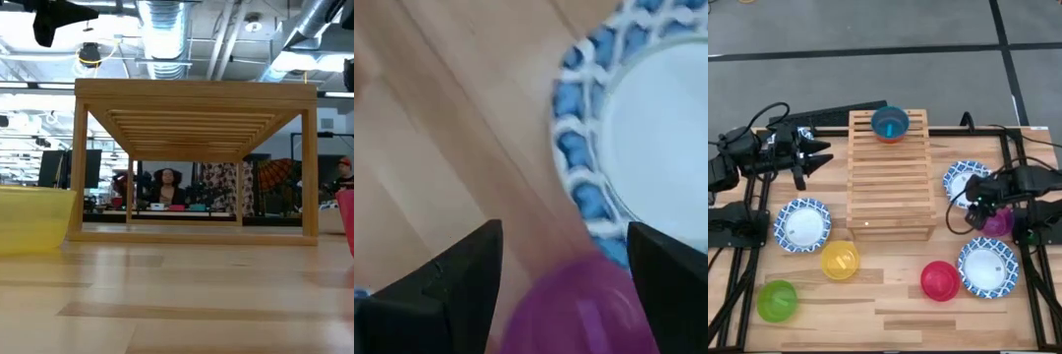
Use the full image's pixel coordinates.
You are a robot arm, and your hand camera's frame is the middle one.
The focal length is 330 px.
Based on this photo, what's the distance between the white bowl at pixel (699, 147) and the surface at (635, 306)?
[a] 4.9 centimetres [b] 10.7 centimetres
b
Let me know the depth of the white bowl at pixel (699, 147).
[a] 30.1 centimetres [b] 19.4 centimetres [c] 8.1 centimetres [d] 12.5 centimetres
b
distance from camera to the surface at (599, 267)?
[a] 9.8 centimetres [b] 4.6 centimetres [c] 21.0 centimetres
c
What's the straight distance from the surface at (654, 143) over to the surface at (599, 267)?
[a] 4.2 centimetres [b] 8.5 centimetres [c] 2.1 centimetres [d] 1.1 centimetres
b
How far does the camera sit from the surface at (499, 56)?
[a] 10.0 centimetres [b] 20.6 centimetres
b
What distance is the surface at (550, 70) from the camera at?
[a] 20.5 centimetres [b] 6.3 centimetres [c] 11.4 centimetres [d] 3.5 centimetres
a
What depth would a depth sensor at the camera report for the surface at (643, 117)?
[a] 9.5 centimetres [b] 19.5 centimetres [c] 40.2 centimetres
b
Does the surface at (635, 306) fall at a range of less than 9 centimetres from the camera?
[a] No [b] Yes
a
